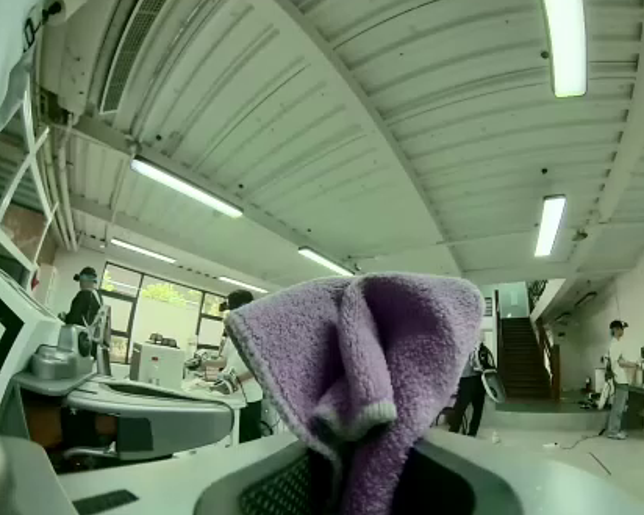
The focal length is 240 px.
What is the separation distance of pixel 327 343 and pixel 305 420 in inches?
1.20

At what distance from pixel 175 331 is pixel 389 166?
20.099 feet

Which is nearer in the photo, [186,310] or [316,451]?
[316,451]

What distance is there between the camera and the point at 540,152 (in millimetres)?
1749

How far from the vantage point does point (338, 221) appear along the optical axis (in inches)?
140.31

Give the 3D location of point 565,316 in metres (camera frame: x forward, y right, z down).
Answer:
(3.878, 5.950, 1.167)

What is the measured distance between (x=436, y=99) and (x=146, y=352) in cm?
304.6

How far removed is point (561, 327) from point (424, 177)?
5488 millimetres

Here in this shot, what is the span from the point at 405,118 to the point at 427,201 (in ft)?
3.57

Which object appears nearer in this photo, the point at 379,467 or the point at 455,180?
the point at 379,467

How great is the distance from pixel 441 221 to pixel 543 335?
14.746 feet

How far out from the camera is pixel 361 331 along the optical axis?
0.09m

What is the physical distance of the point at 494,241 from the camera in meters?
3.24

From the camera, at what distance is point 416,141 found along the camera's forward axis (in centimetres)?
216.4

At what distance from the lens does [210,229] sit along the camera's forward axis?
158.65 inches

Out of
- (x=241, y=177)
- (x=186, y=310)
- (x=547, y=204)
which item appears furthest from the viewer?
(x=186, y=310)

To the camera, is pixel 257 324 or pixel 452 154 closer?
pixel 257 324

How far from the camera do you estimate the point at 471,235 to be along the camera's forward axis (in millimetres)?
3232

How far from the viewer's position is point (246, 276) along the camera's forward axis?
573.4cm

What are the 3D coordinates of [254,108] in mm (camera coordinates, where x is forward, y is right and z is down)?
(2134, -656, -1403)

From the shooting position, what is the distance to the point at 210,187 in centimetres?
310.0

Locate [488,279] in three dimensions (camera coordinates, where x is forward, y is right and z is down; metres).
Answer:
(4.120, 3.392, 0.330)

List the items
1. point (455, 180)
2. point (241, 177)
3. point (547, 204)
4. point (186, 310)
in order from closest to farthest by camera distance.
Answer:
point (547, 204)
point (455, 180)
point (241, 177)
point (186, 310)
